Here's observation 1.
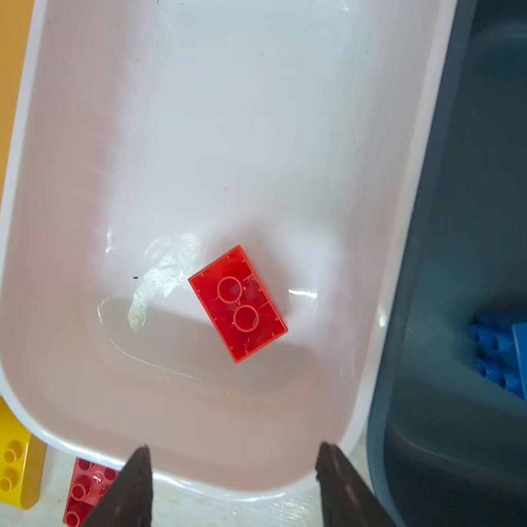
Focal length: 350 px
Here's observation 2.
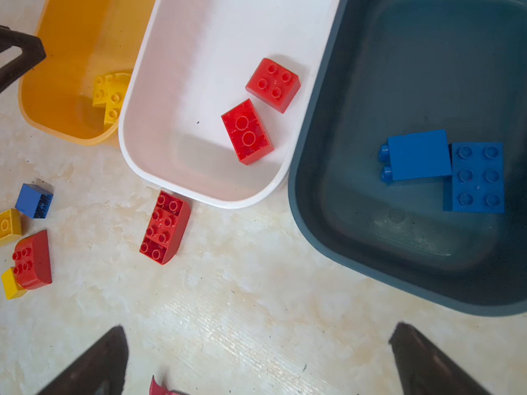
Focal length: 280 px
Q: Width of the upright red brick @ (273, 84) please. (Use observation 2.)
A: 4.6 cm
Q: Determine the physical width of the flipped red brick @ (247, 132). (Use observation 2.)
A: 3.3 cm
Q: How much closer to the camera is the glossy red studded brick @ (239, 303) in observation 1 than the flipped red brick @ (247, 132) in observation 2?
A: 7.9 cm
